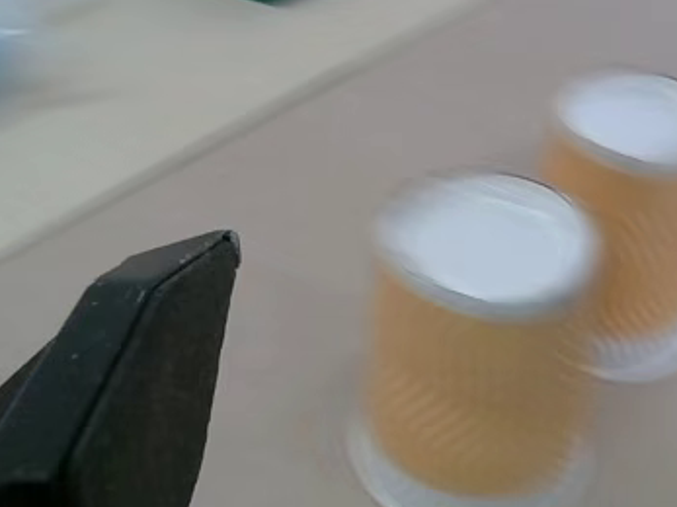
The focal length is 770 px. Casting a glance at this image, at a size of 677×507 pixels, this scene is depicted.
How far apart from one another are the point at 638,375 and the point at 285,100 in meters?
0.254

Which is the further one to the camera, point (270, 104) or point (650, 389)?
point (270, 104)

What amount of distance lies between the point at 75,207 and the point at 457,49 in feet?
0.806

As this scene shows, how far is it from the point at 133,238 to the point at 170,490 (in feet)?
0.903

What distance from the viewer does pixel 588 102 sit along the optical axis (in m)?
0.245

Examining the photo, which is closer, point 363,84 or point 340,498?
point 340,498

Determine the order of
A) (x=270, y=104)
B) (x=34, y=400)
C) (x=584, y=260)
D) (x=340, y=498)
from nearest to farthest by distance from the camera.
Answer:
(x=34, y=400)
(x=584, y=260)
(x=340, y=498)
(x=270, y=104)

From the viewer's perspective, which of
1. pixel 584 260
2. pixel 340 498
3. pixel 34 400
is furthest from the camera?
pixel 340 498

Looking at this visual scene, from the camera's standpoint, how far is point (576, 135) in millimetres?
233

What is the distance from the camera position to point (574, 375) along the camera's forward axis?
0.684 ft

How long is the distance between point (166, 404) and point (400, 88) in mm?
378

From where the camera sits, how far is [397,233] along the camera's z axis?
20.2cm

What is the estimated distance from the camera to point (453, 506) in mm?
229

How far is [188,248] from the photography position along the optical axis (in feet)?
0.300

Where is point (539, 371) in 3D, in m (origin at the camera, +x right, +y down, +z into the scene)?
(0.052, 0.031, 0.197)

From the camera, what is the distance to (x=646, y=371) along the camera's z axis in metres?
0.258

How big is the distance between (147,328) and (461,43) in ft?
1.445

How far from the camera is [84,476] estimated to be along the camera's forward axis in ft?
0.210

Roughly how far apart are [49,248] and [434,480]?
0.201 meters

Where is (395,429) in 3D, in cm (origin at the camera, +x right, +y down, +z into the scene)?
(1.7, 5.2, 23.0)

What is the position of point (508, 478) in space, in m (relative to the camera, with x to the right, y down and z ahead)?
(0.049, 0.066, 0.223)

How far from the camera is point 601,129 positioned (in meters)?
0.233

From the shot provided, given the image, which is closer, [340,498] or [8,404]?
[8,404]
